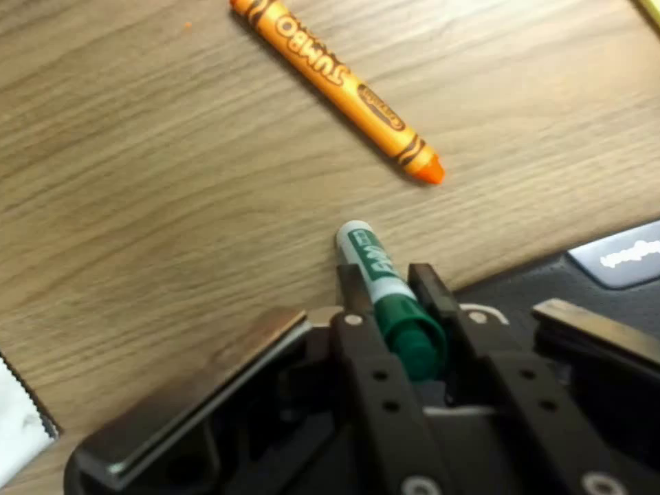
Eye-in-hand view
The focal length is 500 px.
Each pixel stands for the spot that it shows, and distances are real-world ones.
What is the distance between the point at column 430, row 277 and the point at column 489, row 413, measured point to point?
=> roughly 64 millimeters
Give me the range from the camera to the point at column 617, row 256.
=> roughly 233 millimeters
Roughly how much farther back than the point at column 518, row 394 is the point at column 491, row 144?
=> roughly 139 millimeters
I want the depth gap: how far behind the point at column 489, row 413 is the point at column 68, row 156?
=> roughly 137 millimeters
